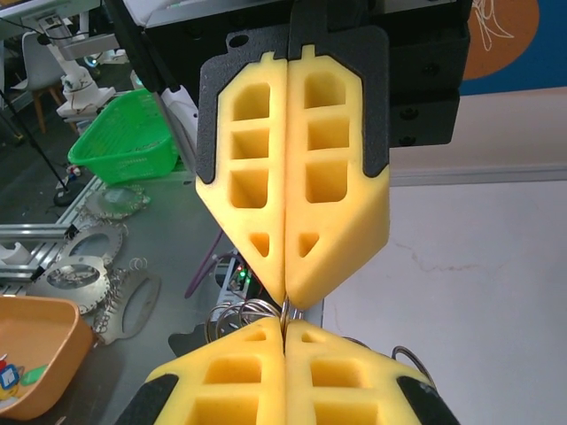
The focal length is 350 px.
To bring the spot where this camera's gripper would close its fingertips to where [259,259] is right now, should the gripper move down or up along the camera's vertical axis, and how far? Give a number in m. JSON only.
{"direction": "up", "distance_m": 0.022}

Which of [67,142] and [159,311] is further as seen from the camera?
[67,142]

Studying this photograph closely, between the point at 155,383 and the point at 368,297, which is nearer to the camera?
the point at 155,383

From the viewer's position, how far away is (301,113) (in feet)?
0.290

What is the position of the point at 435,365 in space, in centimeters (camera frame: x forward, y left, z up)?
(43.8, -19.5, -19.4)

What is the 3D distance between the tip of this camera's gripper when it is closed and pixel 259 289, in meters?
0.485

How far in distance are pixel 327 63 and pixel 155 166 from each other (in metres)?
0.801

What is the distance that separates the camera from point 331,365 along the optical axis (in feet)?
0.234

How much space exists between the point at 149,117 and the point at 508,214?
0.991 metres

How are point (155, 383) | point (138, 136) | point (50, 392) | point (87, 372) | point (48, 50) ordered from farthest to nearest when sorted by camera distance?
point (48, 50)
point (138, 136)
point (87, 372)
point (50, 392)
point (155, 383)

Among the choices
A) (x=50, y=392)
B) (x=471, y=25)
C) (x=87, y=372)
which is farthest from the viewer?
(x=471, y=25)

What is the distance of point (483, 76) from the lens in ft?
2.009

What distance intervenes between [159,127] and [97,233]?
17.62 inches

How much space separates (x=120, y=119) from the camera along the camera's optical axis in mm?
1024

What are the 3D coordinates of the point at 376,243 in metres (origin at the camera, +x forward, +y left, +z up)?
(0.093, -0.025, -0.008)

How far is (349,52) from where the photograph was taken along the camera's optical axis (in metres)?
0.089

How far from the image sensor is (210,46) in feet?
0.381

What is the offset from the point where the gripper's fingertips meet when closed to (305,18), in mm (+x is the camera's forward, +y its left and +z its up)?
(2, -5, 88)

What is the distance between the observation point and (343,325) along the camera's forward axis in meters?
0.499

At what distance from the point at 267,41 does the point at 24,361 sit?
2.187ft

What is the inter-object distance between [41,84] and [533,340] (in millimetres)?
3546

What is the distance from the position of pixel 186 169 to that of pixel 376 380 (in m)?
0.846

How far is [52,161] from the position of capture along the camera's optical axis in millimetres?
2795

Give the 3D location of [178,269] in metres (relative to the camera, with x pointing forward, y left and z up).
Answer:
(0.631, 0.187, -0.104)

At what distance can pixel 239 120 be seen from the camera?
0.098 metres

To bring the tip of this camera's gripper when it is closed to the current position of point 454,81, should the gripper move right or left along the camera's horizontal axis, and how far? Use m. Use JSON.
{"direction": "right", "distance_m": 0.058}

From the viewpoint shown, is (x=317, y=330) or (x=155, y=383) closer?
(x=155, y=383)
